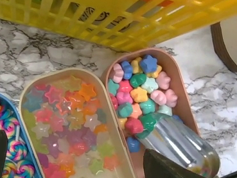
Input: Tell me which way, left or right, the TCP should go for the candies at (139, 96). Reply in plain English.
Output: From the hand's current position, the candies at (139, 96) is to the right.
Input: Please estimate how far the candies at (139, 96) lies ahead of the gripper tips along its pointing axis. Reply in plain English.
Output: Measured along the approach axis, the fingertips are short of the candies at (139, 96) by 15.7 cm.
